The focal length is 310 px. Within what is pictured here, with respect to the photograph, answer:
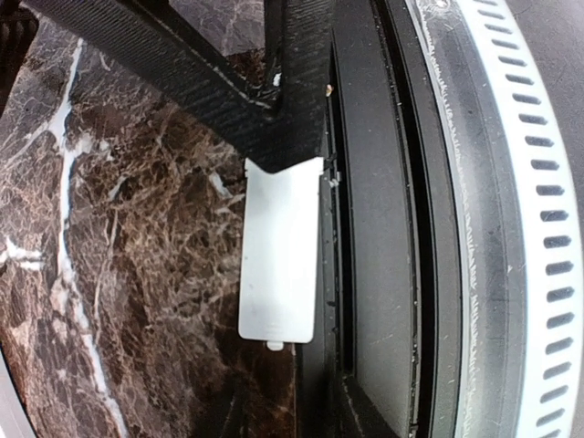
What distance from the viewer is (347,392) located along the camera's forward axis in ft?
0.25

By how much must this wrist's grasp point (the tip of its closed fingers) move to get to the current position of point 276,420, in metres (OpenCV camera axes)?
(-0.005, 0.015, 0.000)

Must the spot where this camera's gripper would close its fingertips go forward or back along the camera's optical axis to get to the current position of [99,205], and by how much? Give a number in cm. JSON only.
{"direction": "forward", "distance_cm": 1.8}

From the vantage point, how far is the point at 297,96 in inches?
2.51

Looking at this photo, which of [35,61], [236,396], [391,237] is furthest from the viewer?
[35,61]

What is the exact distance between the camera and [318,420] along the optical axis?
0.09 metres

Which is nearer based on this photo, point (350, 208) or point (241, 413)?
point (241, 413)

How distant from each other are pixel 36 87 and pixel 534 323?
0.27 meters

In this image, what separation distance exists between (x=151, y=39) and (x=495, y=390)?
145mm

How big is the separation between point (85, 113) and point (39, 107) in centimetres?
3.9

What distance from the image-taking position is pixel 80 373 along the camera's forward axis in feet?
0.32

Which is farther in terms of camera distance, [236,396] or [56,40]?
[56,40]

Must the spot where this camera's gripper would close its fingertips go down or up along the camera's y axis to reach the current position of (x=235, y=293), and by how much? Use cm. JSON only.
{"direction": "up", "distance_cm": 3.0}

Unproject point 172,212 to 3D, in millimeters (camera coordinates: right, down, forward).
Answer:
(-40, -3, 108)

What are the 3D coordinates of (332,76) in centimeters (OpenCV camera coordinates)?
(1.9, -5.8, 11.6)

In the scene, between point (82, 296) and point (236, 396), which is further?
point (82, 296)

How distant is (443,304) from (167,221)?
10.2 cm

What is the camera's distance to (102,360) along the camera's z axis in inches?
3.89

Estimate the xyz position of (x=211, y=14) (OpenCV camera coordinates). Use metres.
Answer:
(-0.035, -0.099, 0.125)

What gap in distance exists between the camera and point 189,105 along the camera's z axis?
6.0cm

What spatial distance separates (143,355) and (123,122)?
0.09 metres

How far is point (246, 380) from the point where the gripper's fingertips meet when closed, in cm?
1.5

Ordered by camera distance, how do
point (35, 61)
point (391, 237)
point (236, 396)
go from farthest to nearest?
point (35, 61), point (391, 237), point (236, 396)

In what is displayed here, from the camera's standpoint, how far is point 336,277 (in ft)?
0.33

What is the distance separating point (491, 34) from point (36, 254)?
0.786 feet

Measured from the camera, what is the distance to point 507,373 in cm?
8.6

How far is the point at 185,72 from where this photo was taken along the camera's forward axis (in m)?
0.06
